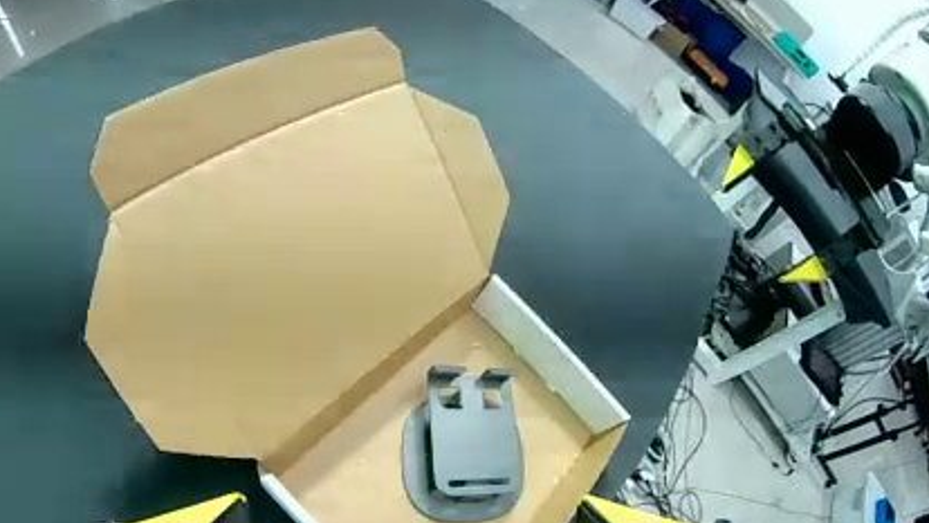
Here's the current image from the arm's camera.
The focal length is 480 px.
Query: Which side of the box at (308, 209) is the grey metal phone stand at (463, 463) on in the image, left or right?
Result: Right.
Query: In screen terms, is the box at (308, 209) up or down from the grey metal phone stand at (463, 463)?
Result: Up.
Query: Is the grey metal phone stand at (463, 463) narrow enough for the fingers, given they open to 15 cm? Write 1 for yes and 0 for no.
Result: 1
